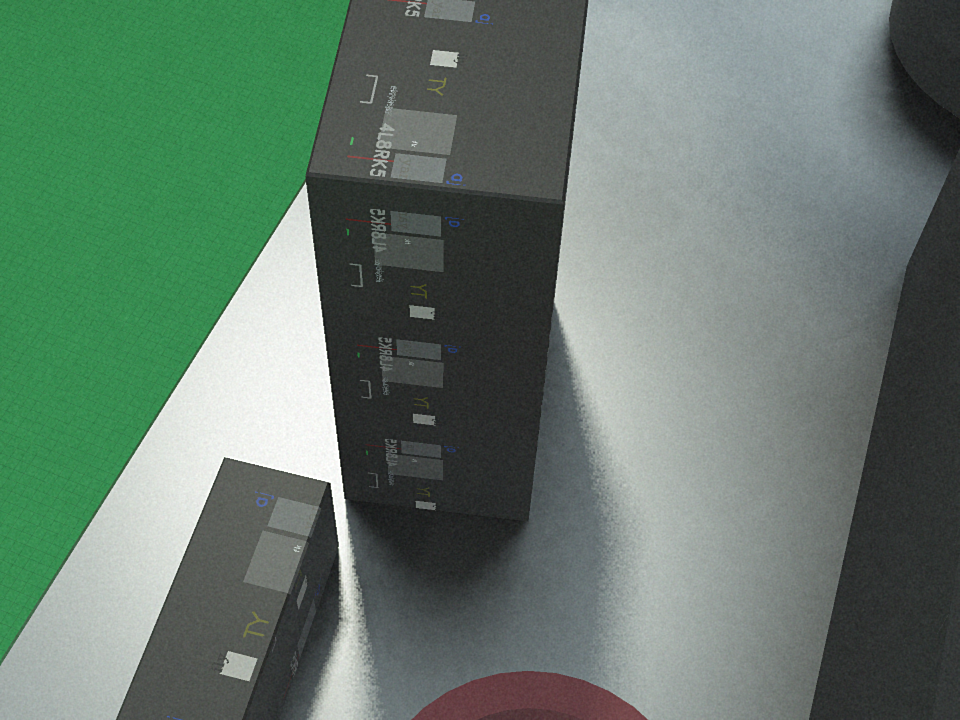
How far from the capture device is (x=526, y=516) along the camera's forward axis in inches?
19.22

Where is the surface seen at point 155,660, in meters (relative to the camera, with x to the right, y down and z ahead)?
(-0.095, 0.088, 0.412)

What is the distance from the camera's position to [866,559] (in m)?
0.43

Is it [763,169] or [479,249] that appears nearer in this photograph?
[479,249]

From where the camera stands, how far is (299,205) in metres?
0.57

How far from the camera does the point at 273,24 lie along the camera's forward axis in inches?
76.99

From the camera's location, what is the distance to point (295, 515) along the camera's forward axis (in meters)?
0.44

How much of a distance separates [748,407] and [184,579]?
0.708 feet

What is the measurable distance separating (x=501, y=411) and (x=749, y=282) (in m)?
0.16

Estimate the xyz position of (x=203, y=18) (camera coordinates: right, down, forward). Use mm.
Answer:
(-384, -474, 1959)

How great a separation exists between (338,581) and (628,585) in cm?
9.8

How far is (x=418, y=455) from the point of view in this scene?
462 mm

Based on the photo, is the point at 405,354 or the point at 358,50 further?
the point at 405,354

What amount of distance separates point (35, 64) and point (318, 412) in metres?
1.55

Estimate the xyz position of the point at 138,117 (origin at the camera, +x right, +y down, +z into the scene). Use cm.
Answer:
(-44.8, -31.8, 185.4)

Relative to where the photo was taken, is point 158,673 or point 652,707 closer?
point 158,673

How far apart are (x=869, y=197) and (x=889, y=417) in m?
0.13

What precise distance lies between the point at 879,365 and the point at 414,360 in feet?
0.68

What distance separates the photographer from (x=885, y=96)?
60.9 centimetres

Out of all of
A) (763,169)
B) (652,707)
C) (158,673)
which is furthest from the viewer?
(763,169)

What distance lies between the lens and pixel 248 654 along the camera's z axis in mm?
414

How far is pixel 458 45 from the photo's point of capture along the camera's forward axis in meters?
0.38

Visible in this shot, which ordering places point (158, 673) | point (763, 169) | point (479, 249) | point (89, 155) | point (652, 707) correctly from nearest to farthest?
point (479, 249), point (158, 673), point (652, 707), point (763, 169), point (89, 155)
